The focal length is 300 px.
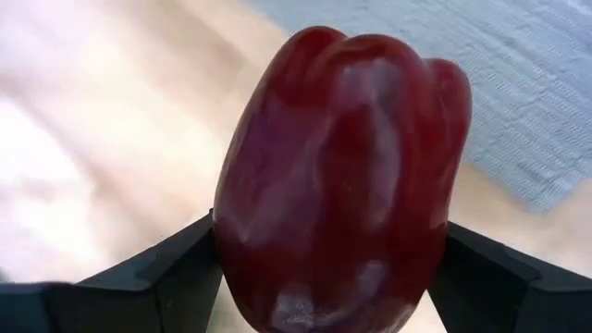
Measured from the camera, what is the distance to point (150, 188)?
0.195 meters

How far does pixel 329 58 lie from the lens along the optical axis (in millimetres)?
70

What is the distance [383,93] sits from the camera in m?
0.066

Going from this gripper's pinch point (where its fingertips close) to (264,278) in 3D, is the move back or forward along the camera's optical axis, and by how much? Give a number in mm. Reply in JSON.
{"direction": "back", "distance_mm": 35}

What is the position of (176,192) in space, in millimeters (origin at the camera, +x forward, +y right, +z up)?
(187, -73, -15)

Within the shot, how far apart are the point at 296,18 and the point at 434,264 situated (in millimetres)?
115

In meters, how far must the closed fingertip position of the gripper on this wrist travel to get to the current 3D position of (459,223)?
0.064

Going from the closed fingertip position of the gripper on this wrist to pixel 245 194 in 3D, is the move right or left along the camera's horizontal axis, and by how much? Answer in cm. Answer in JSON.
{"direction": "left", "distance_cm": 2.3}

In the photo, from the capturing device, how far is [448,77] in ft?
0.241

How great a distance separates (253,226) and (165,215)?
0.143 meters

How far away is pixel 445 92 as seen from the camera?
72mm

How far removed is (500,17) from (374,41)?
2.78 inches

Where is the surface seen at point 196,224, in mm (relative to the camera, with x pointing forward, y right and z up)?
(90, -29, -16)

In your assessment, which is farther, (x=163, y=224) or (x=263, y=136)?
(x=163, y=224)

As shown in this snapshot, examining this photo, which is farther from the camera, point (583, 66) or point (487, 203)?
point (487, 203)

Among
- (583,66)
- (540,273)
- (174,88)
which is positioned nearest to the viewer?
(540,273)

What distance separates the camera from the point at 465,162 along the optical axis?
4.78 inches

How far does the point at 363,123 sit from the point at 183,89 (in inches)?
5.19

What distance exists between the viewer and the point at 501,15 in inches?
4.21

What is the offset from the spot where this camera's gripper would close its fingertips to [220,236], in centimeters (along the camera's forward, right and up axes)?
(-2.7, -3.0, 0.0)

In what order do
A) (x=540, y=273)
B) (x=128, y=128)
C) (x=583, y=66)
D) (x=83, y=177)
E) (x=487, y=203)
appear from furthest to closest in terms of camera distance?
1. (x=83, y=177)
2. (x=128, y=128)
3. (x=487, y=203)
4. (x=583, y=66)
5. (x=540, y=273)

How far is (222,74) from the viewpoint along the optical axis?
6.13 inches

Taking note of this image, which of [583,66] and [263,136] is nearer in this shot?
[263,136]

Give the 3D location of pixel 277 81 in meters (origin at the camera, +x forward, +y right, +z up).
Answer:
(0.073, -0.004, 0.021)

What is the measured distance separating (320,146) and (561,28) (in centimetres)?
10.2

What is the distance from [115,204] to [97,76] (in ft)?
0.288

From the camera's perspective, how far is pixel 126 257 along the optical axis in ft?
0.724
